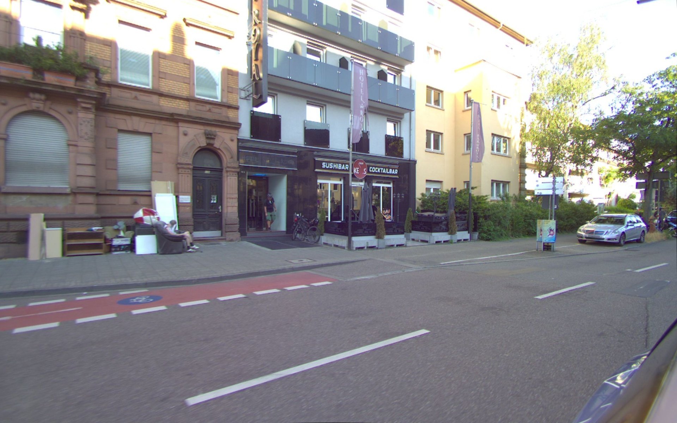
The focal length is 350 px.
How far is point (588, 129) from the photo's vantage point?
21.5m

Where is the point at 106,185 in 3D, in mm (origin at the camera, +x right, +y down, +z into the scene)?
(-7936, -745, 12193)

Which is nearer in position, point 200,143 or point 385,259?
point 385,259

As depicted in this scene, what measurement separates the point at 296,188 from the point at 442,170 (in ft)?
36.5

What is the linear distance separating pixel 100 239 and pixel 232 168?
5.31 m

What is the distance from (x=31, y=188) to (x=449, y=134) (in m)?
21.7

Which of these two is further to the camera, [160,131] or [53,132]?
[160,131]

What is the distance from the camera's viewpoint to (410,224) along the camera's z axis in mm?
17254

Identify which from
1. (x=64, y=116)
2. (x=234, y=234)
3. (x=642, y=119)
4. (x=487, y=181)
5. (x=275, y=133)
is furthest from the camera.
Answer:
(x=487, y=181)

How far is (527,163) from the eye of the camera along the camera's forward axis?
2948 centimetres

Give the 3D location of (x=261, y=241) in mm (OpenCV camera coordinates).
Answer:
(-2959, 1337, 14343)

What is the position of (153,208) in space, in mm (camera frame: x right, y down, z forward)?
(-6259, 51, 12163)

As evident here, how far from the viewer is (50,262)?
30.9 feet

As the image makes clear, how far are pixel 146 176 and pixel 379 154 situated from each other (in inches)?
462

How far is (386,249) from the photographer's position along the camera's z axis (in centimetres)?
1342

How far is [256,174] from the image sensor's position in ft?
56.5

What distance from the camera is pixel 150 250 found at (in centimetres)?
1133

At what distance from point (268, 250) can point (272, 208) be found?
433 centimetres

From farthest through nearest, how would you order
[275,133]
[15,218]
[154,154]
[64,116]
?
[275,133], [154,154], [64,116], [15,218]

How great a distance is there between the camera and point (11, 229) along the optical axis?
984 centimetres

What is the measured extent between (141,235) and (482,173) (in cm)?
1942

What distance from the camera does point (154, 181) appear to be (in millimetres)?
13020

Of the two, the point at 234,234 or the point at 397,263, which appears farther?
the point at 234,234
